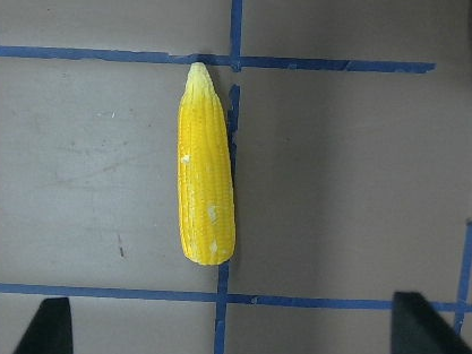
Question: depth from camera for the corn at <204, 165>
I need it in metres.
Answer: approx. 0.455 metres

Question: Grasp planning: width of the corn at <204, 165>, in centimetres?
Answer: approx. 4.5 centimetres

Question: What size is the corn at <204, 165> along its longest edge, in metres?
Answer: approx. 0.181 metres

